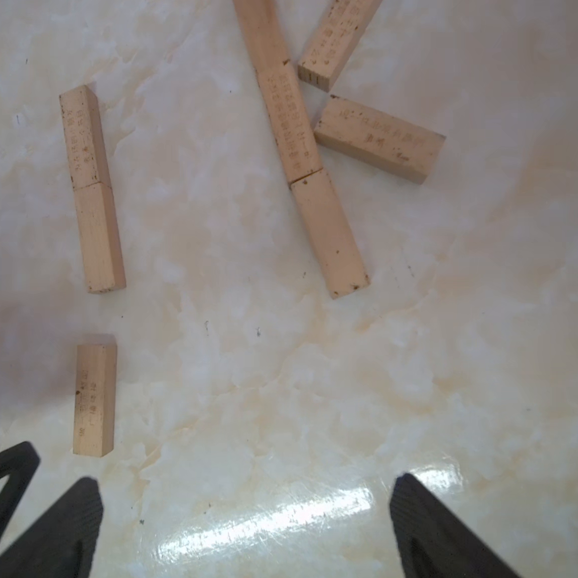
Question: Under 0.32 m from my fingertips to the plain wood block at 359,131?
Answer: yes

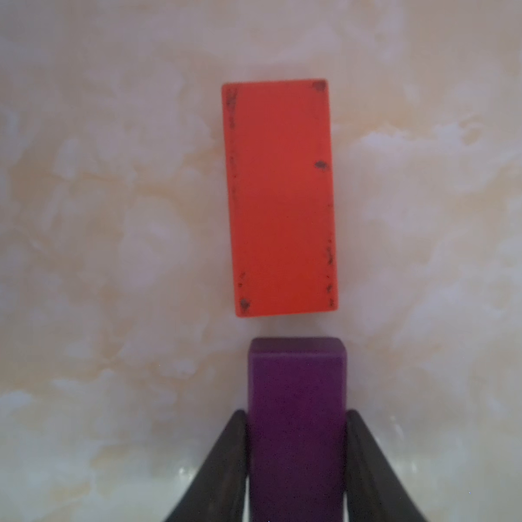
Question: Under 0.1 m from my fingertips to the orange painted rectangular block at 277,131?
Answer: yes

